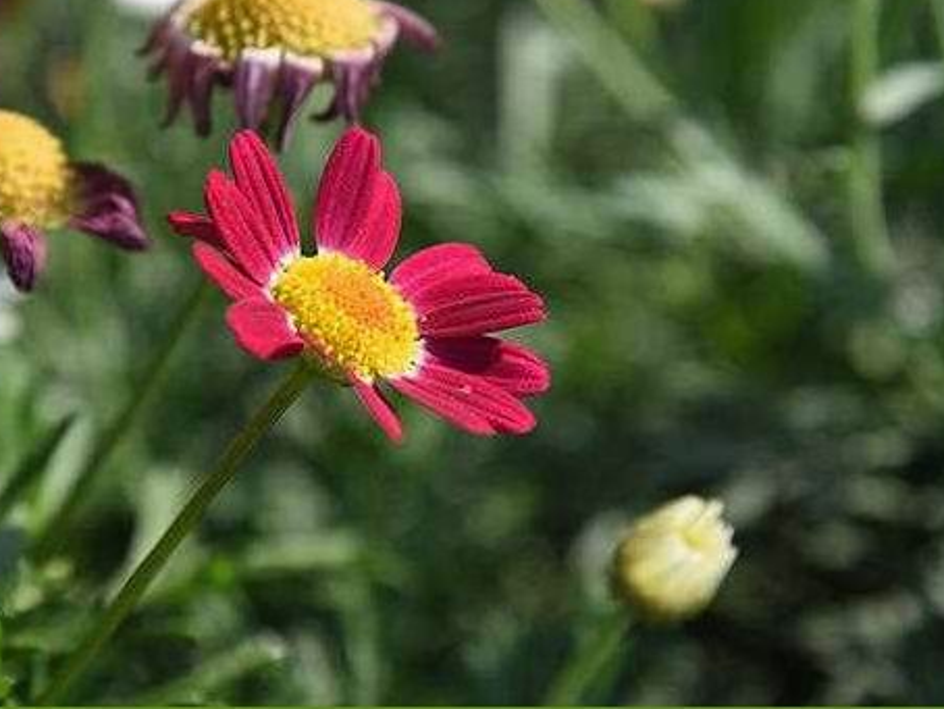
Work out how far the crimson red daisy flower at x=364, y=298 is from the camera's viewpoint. ~0.275 m
